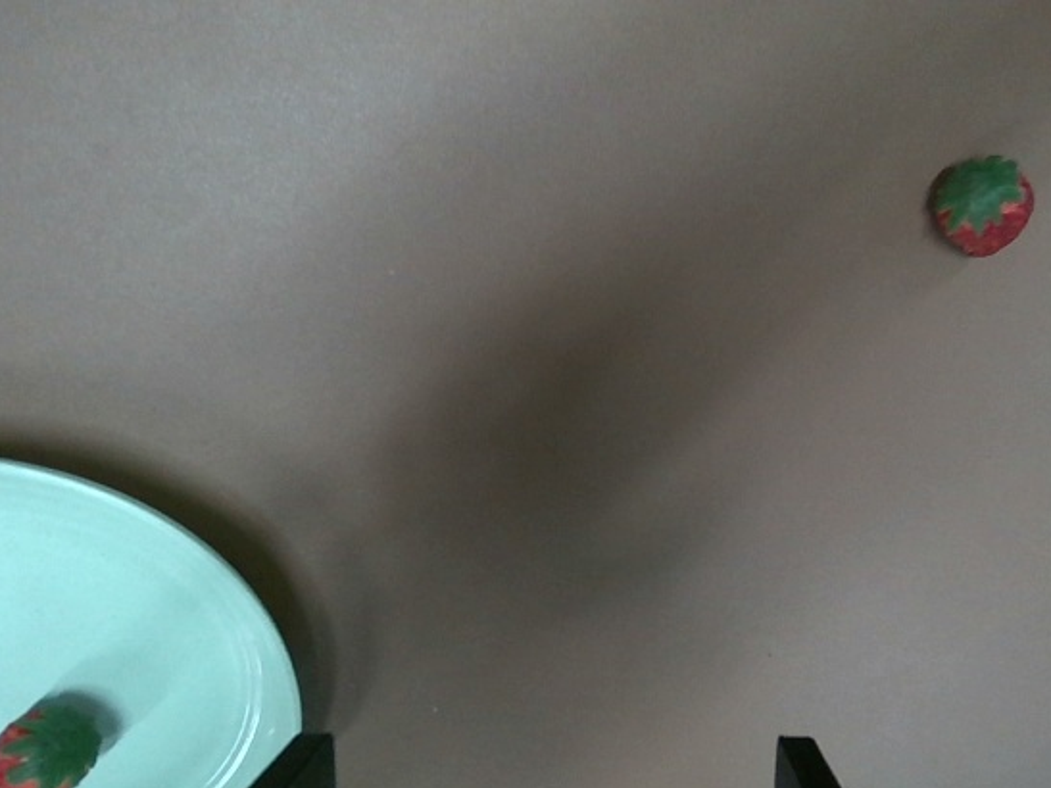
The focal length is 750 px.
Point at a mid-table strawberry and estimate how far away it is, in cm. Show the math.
Pixel: (980, 204)
Edges: (961, 162), (1003, 247)
Span in the image = √((1003 − 961)² + (247 − 162)²) = 95 px
Actual span ≈ 3.4 cm
Distance = focal length × actual span / span in the image = 750 × 3.4 / 95 = 26.8 cm
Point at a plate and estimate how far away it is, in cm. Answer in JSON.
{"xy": [177, 614], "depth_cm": 26.0}
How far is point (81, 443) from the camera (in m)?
0.241
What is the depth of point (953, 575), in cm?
34.7
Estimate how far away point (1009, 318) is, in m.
0.305
